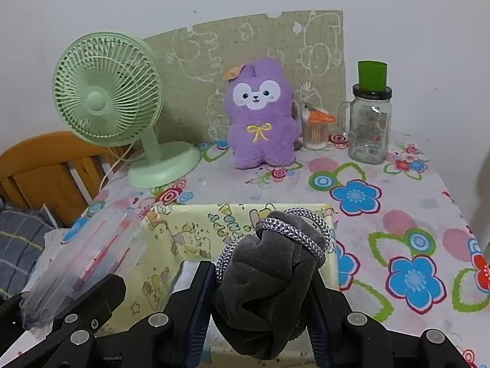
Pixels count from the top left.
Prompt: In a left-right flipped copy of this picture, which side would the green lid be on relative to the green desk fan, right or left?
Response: left

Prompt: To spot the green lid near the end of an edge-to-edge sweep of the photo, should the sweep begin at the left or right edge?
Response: left

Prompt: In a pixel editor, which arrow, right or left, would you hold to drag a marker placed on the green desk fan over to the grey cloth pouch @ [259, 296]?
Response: right

